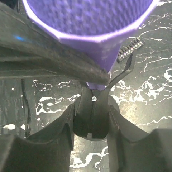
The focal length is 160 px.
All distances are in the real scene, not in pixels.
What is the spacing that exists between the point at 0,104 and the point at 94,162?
0.262m

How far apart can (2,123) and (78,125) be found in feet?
1.145

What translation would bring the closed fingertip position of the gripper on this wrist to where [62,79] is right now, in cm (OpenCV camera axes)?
(-6.2, -3.6, 22.9)

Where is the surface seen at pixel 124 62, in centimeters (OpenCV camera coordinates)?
(9.1, -5.7, 36.8)

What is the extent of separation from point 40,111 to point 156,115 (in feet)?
0.869

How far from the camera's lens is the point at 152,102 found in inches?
13.48

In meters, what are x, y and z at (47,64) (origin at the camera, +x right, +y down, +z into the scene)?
(-0.019, -0.011, 0.078)

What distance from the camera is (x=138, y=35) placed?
1.236 ft

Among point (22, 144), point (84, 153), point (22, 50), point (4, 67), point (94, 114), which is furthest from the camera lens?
point (84, 153)

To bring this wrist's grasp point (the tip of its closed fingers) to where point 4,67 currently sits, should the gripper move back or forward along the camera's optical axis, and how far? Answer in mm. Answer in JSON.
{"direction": "back", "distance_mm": 56}

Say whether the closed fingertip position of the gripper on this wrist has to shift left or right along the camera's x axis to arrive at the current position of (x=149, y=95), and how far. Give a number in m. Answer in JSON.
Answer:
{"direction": "right", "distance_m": 0.138}

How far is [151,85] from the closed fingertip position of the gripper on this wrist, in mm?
248

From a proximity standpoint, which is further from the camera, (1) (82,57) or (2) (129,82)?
(2) (129,82)

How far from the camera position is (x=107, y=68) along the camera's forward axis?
85mm

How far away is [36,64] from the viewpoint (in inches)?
3.28

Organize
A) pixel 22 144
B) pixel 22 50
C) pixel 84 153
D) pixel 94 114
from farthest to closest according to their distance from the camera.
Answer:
pixel 84 153, pixel 94 114, pixel 22 50, pixel 22 144

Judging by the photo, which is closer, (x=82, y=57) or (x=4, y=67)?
(x=82, y=57)

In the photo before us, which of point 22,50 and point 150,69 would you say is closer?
point 22,50

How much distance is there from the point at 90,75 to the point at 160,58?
33.7 cm

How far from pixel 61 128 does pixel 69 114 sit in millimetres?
26

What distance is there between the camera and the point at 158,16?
0.380 m

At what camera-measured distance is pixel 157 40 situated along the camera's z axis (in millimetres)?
368

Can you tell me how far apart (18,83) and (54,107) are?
11.3 centimetres

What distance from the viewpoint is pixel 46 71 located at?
0.299 feet

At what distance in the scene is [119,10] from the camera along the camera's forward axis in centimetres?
4.4

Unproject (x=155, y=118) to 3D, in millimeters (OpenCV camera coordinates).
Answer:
(154, 73, 335)

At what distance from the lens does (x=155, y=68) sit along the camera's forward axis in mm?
356
